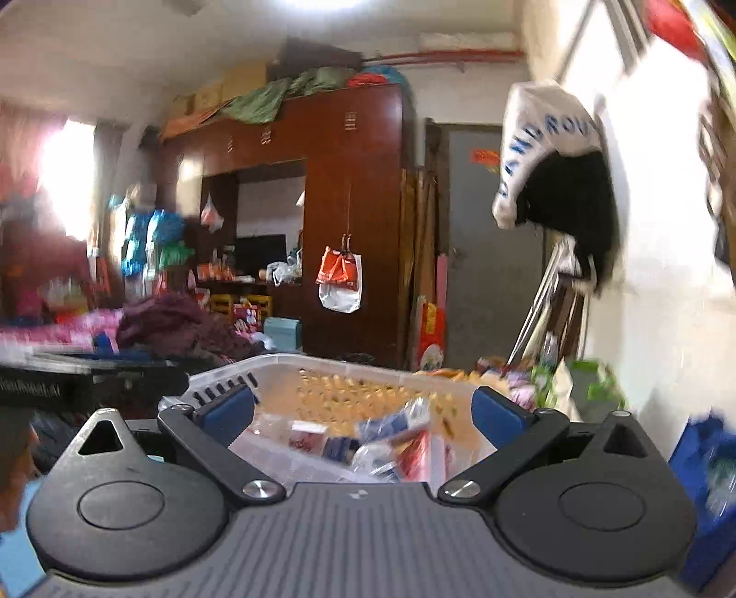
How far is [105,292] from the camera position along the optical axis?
9.217 ft

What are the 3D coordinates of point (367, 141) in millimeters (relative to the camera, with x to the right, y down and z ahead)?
(30, -1244, 2382)

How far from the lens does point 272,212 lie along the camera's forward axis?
323.9cm

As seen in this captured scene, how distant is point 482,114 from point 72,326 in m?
3.42

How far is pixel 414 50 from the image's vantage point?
249.8cm

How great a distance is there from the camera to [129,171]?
3.05m

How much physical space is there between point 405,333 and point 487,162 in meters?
1.51

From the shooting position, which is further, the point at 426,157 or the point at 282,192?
the point at 282,192

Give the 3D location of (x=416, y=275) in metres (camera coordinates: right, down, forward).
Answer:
(0.411, -0.242, 2.684)

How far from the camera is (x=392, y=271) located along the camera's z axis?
2.46m

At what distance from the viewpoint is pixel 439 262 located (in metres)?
2.70

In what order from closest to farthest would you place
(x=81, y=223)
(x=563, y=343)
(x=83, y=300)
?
(x=563, y=343), (x=83, y=300), (x=81, y=223)

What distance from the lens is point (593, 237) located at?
101.4cm

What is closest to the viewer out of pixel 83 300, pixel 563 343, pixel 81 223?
pixel 563 343

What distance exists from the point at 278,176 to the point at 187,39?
6.101 feet

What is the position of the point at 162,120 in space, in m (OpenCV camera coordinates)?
(-2.465, -2.281, 3.216)

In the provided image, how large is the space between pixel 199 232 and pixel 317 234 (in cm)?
131.1

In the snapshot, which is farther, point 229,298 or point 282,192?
point 282,192

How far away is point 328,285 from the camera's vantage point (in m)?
2.58

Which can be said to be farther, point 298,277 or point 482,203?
point 298,277

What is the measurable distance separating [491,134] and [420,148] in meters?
0.64

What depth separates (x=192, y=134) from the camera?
291.6 centimetres

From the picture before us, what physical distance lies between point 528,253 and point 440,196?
0.85 meters
